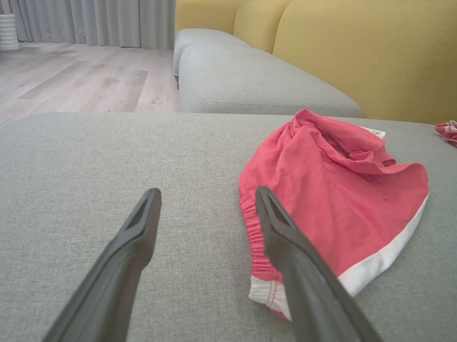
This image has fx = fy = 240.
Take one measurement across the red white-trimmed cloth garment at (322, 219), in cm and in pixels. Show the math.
Real size ≈ 16.0 cm
Edges: (246, 166), (390, 266)
Apparent size = sqrt((390 - 246)^2 + (266 - 166)^2) = 175 px
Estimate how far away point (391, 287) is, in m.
0.204
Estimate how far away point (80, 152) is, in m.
0.324
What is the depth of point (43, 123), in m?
0.412
